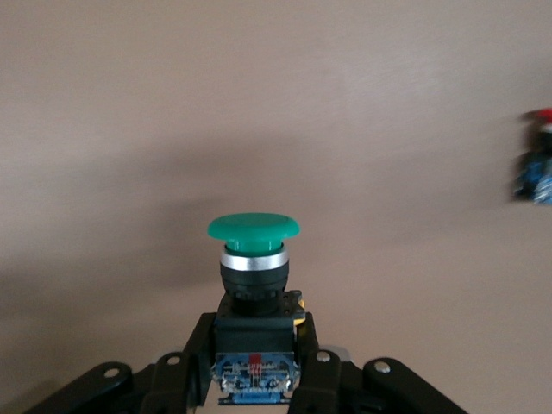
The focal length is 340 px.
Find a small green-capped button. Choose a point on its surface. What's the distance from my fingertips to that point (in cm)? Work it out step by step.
Where the fingertips would meet: at (255, 329), depth ≈ 16.4 cm
Small green-capped button: at (252, 235), depth ≈ 13.4 cm
Forward = object depth - fingertip depth = 13.4 - 16.4 = -3.0 cm
Right of the fingertips ≈ 0.1 cm
Down from the fingertips ≈ -4.9 cm
Distance = √(forward² + right² + down²) = √((-3.0)² + 0.1² + (-4.9)²) = 5.7 cm
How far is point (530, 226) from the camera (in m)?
0.312
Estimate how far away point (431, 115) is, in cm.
28.8
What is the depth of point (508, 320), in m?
0.337
